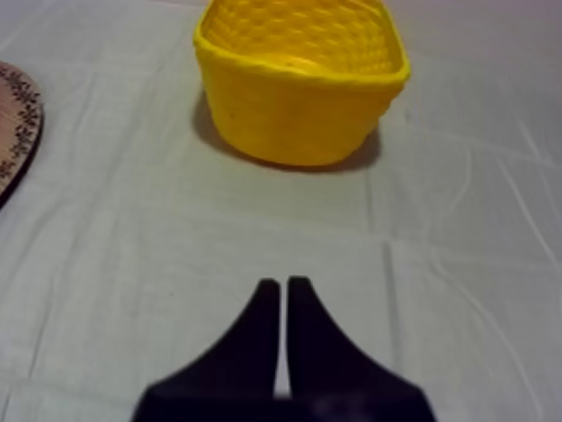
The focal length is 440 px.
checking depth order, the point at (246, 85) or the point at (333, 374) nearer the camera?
The point at (333, 374).

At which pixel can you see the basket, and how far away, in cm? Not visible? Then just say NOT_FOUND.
(297, 78), 29.9 centimetres

